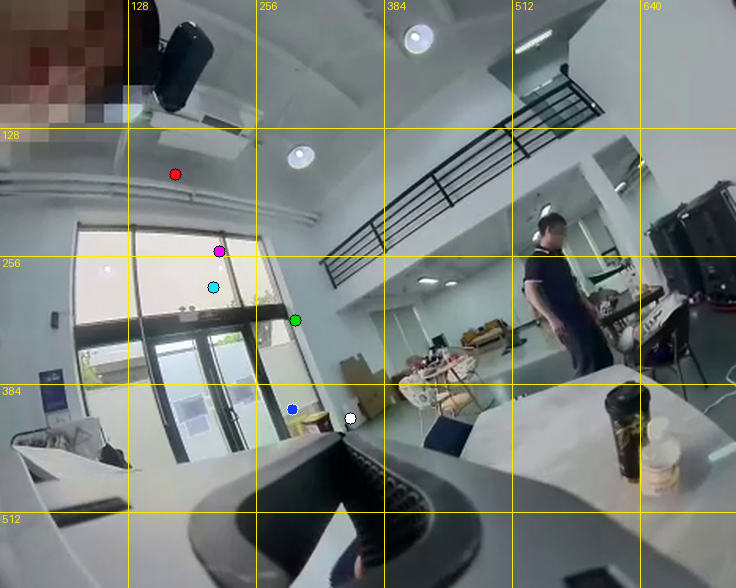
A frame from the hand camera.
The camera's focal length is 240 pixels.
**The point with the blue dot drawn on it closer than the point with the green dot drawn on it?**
yes

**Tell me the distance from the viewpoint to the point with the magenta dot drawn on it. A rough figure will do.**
The point with the magenta dot drawn on it appears at a camera distance of 4.0 meters.

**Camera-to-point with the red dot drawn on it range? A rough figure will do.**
From the lens, the point with the red dot drawn on it is about 3.3 meters away.

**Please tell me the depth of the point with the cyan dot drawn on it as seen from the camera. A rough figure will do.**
The point with the cyan dot drawn on it appears at a camera distance of 3.6 meters.

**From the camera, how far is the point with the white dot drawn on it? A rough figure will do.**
The depth of the point with the white dot drawn on it is 4.1 meters.

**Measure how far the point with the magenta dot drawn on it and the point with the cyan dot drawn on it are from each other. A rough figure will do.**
The direct distance between the point with the magenta dot drawn on it and the point with the cyan dot drawn on it works out to 0.8 meters.

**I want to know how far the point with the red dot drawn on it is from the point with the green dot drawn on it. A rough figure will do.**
The distance separating the point with the red dot drawn on it and the point with the green dot drawn on it is roughly 3.6 meters.

